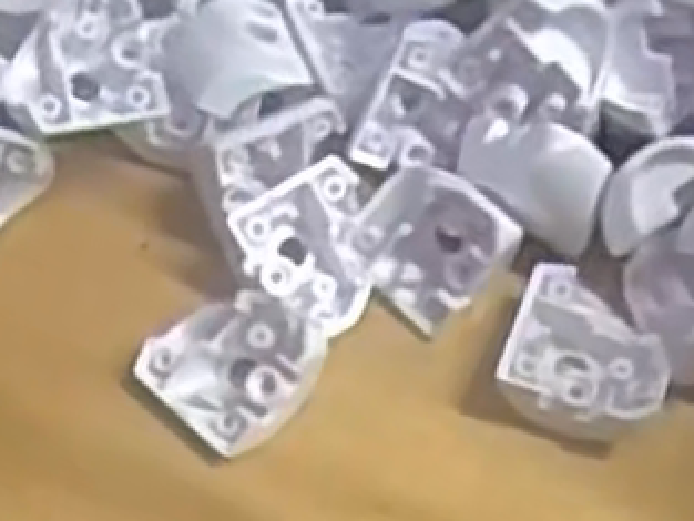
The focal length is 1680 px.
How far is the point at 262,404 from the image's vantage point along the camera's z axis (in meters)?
0.34

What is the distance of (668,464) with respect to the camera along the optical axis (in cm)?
35.5

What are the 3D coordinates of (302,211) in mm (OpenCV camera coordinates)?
(-10, -10, 365)

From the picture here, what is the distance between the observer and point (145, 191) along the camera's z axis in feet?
1.24

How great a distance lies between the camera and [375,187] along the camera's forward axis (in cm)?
37.3

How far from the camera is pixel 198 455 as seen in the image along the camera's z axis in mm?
343

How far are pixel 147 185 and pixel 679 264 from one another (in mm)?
117

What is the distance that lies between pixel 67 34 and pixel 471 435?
0.12 metres

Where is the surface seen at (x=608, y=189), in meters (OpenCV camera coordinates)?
(0.053, -0.014, 0.354)

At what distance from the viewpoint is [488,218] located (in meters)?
0.35

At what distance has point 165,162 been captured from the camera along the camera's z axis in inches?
14.85

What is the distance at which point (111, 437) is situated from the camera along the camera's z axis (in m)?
0.34

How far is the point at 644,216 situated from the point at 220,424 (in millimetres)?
97

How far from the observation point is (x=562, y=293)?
360 mm

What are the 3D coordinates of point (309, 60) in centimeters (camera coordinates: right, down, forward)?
(-0.9, -4.4, 37.8)
